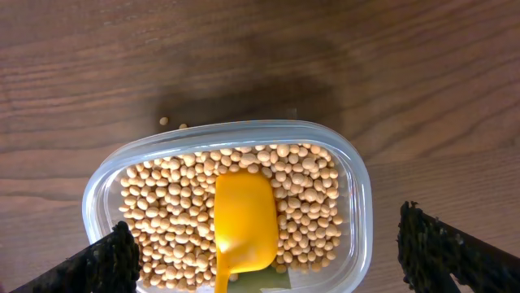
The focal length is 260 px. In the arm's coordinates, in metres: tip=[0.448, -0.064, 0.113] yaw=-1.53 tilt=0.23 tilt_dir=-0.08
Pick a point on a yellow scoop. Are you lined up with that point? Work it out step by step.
Yellow scoop: at (246, 227)
Going straight down, the gripper lands at: (254, 183)
Offset right in the picture ≈ -0.005 m
Offset up in the picture ≈ -0.024 m
Picture right, in the arm's axes = (cos(yaw), sin(yaw)) = (cos(-1.53), sin(-1.53)) = (0.041, -0.999)
Picture up, in the arm's axes = (-sin(yaw), cos(yaw)) = (0.999, 0.041)
Move = offset right × picture right + offset up × picture up = -0.005 × (0.041, -0.999) + (-0.024) × (0.999, 0.041) = (-0.024, 0.004) m
Target = tip + move = (0.448, -0.064) + (-0.024, 0.004) = (0.424, -0.060) m
Length of the move = √((-0.024)² + 0.004²) = 0.024 m
Lined up (within 0.02 m)? 0.024 ≥ 0.02, so no
